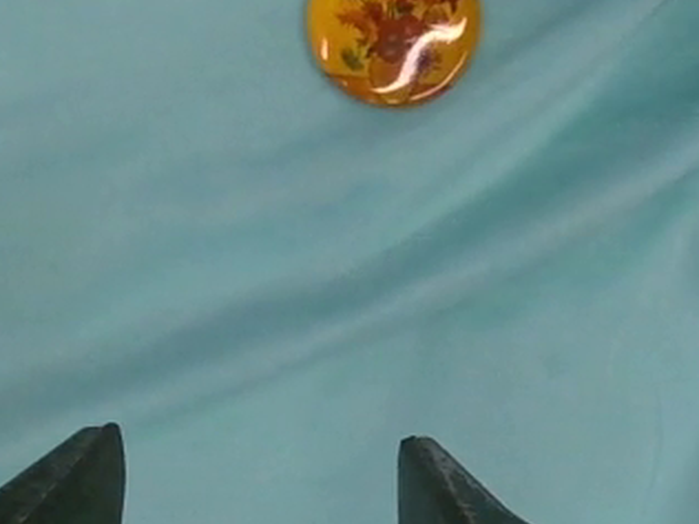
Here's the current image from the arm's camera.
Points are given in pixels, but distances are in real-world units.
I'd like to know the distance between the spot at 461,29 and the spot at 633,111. 5.2 centimeters.
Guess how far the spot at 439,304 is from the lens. 26.1 centimeters.
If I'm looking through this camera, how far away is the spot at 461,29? 25.0 centimeters.
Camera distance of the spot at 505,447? 27.0 centimeters.
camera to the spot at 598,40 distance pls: 25.6 centimeters.
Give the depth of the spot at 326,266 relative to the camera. 25.6 centimeters.
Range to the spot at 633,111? 25.9 centimeters.
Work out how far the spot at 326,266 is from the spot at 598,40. 9.3 centimeters.
